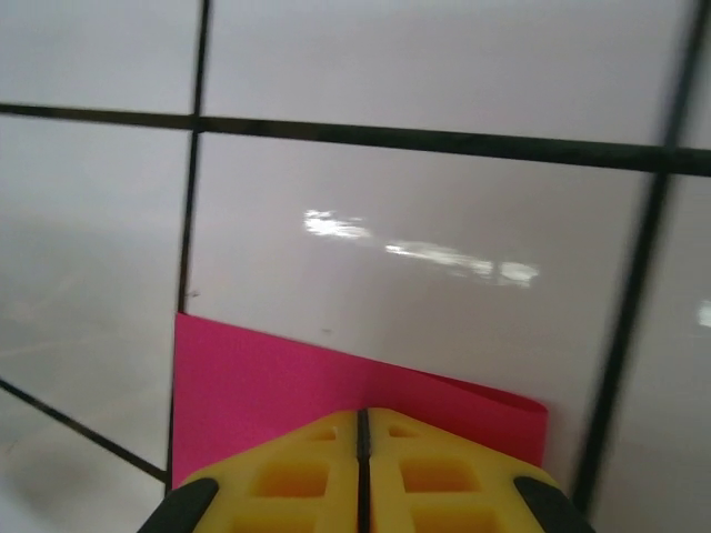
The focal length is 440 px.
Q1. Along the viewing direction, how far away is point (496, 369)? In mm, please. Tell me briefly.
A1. In camera coordinates, point (496, 369) has a depth of 82mm.

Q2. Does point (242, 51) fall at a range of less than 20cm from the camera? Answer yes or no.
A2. Yes.

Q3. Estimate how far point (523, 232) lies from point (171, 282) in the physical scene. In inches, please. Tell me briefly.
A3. distance from point (171, 282) to point (523, 232) is roughly 3.5in

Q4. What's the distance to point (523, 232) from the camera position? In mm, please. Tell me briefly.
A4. Point (523, 232) appears at a camera distance of 77mm.

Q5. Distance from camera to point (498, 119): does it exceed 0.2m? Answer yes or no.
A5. No.

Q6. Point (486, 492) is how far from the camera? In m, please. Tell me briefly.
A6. Point (486, 492) sits 0.060m from the camera.

